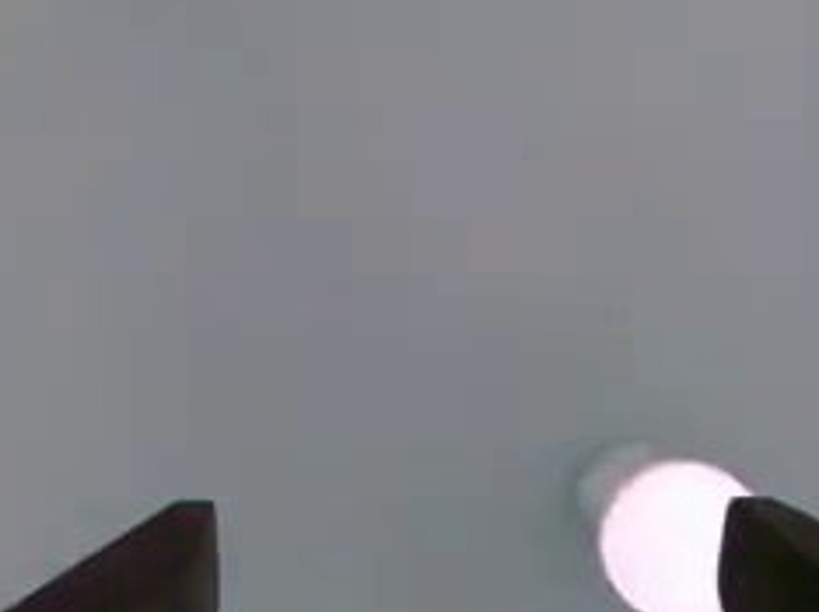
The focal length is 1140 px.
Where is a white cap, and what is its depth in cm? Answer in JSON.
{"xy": [670, 543], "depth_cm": 17.6}
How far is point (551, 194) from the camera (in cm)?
23.8
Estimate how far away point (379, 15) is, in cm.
24.0
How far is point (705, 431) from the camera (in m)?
0.236
